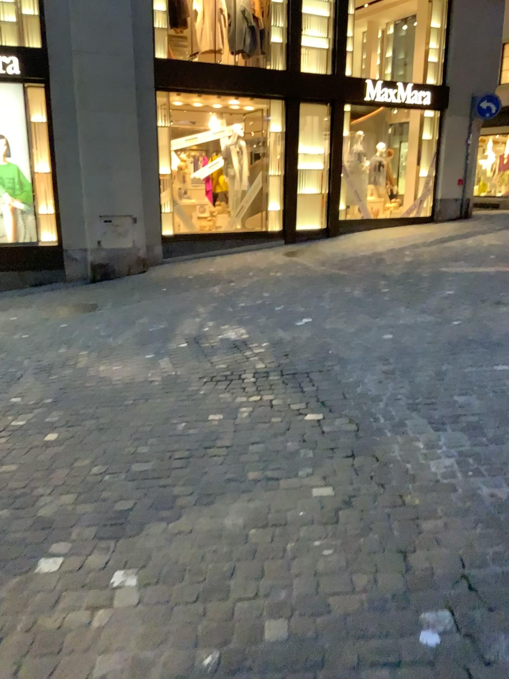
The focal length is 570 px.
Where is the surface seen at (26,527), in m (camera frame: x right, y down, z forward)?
(-0.96, 0.83, 2.40)

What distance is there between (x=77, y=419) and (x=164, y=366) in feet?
3.87

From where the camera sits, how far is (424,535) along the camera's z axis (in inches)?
84.7

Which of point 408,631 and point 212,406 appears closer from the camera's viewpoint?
point 408,631

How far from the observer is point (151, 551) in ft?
7.11

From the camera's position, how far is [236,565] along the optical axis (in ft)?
6.76

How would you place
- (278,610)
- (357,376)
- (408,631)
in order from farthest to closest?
(357,376) → (278,610) → (408,631)

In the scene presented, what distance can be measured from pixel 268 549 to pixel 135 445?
4.26 feet

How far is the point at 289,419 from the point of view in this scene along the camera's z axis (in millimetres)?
3410

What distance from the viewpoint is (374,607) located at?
1.79 m

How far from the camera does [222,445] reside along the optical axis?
3.10 m

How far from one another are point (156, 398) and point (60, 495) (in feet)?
4.59

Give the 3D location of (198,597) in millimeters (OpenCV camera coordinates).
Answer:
(-184, 890, 1901)

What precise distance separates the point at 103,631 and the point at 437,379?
110 inches

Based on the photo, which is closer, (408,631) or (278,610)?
(408,631)

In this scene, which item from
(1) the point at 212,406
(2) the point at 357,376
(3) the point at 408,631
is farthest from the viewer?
(2) the point at 357,376

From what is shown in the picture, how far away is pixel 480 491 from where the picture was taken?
244 centimetres

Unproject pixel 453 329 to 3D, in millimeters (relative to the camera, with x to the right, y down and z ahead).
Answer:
(1766, -28, 4992)

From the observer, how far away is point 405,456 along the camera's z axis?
281cm

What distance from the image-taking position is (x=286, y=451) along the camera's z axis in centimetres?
297

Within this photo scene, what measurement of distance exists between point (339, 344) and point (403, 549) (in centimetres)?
291

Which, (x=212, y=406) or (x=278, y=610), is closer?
(x=278, y=610)

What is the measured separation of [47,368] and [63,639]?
3.49m
